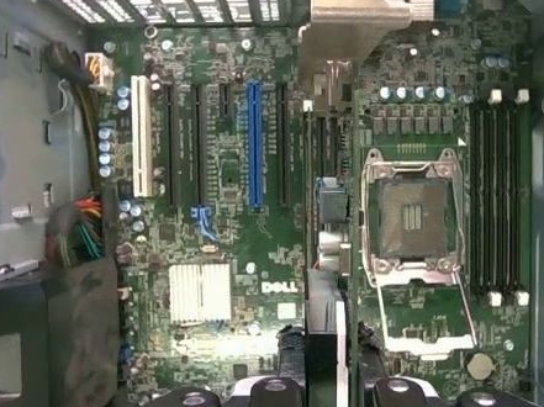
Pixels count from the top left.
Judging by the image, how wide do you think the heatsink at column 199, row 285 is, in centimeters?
roughly 4.3 cm
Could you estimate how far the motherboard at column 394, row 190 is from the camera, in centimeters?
roughly 36.0 cm
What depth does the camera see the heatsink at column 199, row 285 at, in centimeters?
roughly 35.4 cm
